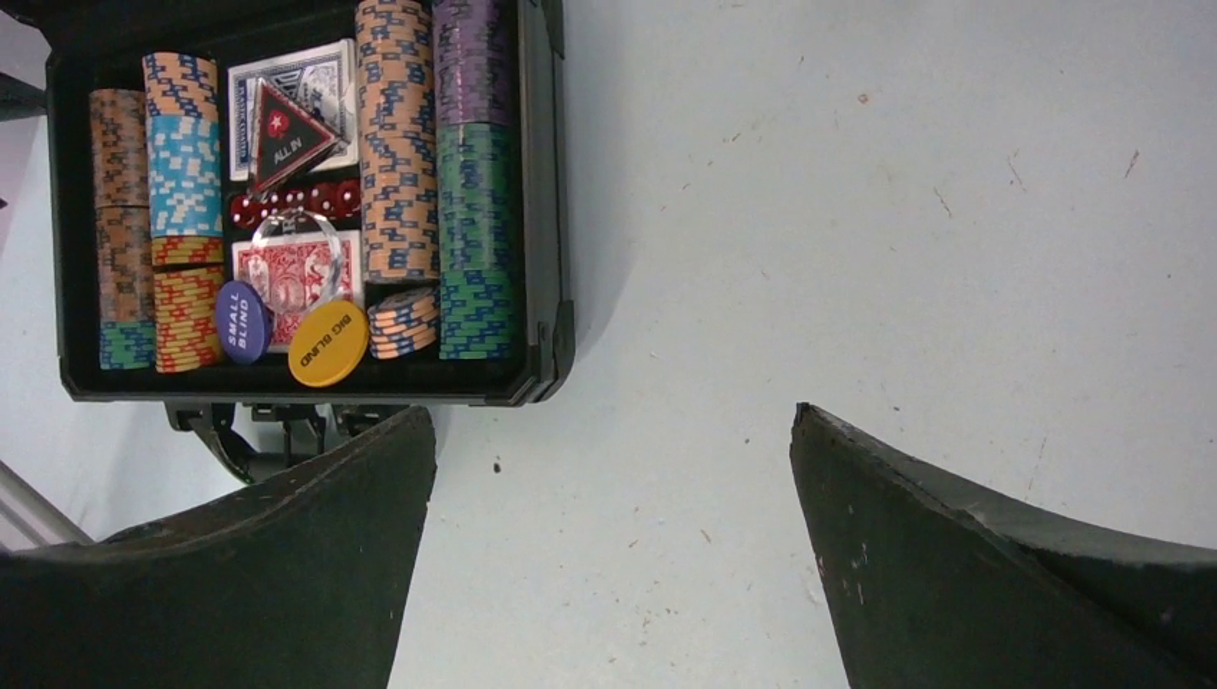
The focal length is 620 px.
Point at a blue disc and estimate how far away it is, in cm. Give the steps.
Location: (241, 319)
Edge pixels: (229, 280), (256, 361)
Span in the image = √((256 − 229)² + (361 − 280)²) = 85 px
Actual span ≈ 4.6 cm
Depth = focal length × actual span / span in the image = 620 × 4.6 / 85 = 33.6 cm
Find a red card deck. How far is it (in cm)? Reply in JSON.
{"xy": [280, 273], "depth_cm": 33.6}
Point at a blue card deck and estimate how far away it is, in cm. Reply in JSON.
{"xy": [333, 79], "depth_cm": 32.8}
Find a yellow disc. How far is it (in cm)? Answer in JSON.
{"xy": [327, 345], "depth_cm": 31.6}
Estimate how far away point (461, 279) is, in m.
0.282
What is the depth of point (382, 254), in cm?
29.7
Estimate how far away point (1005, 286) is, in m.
0.254
